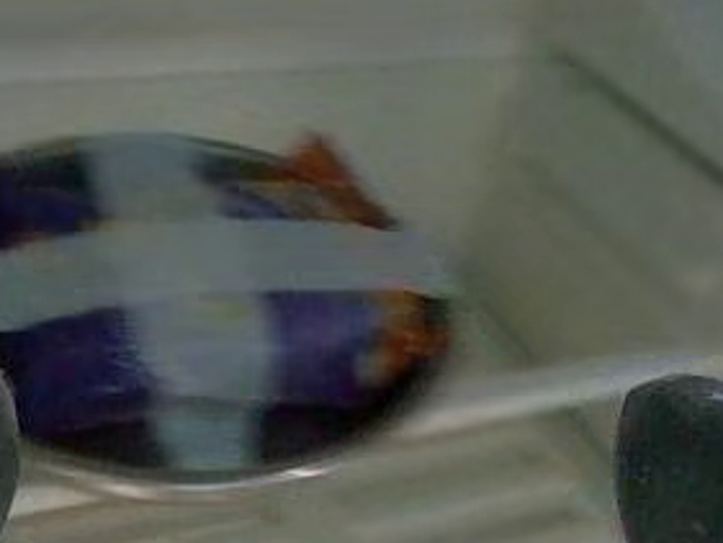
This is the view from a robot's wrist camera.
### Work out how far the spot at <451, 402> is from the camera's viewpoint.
320 millimeters

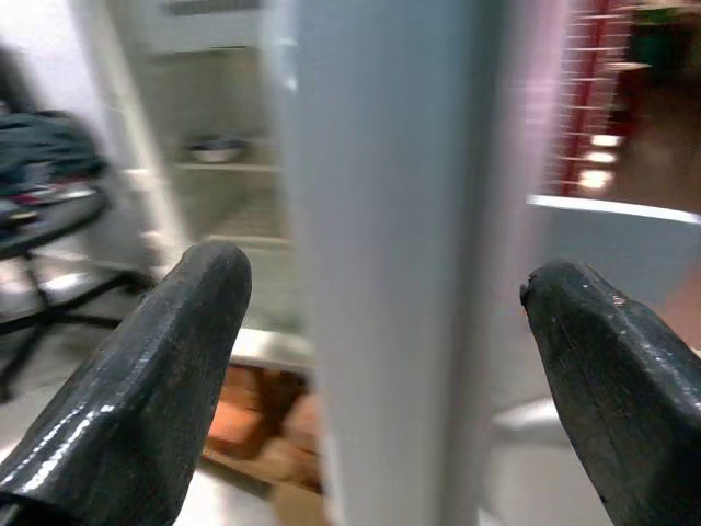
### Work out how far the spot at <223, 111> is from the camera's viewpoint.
964 millimeters

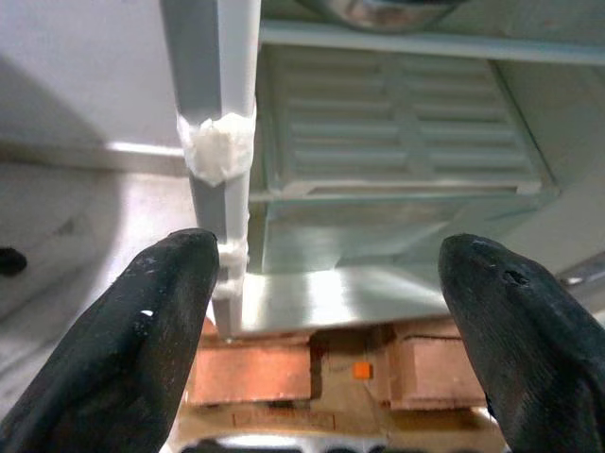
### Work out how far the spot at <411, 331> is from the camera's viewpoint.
613 millimeters

